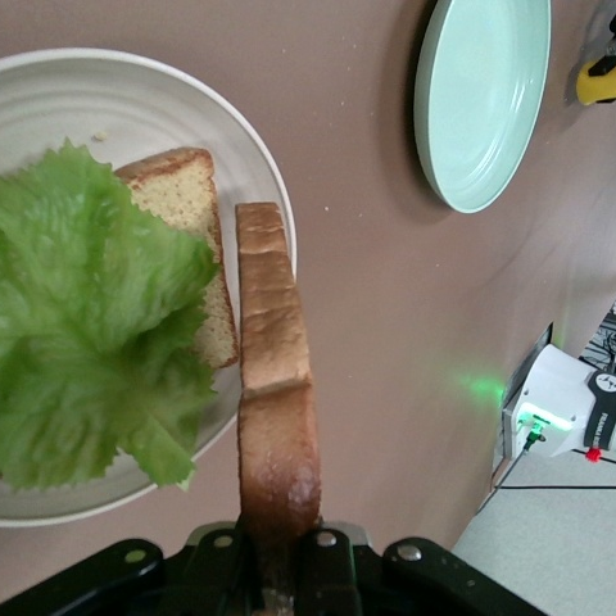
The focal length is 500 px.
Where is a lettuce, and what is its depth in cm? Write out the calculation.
Location: (44, 321)
Edges: (61, 146), (61, 485)
Span in the image = 485 − 146 = 339 px
True span ≈ 12.4 cm
Depth = focal length × true span ÷ span in the image = 500 × 12.4 ÷ 339 = 18.3 cm
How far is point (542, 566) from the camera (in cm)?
85.8
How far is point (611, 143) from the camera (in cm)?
81.2
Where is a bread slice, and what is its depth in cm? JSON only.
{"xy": [190, 218], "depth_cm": 23.1}
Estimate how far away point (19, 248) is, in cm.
16.6
